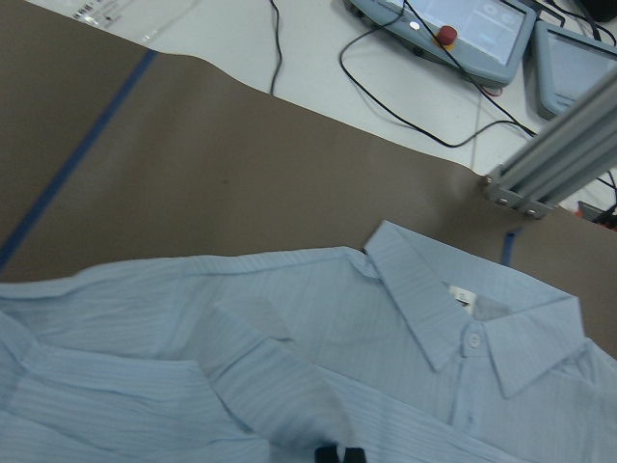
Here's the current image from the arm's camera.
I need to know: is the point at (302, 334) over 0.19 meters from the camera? yes
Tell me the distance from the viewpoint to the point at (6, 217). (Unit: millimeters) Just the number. 336
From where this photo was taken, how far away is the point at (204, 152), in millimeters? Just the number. 405
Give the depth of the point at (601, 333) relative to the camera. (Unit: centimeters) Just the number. 42.8
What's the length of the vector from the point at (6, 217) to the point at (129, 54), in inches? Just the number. 7.7
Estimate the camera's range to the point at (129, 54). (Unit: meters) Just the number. 0.432
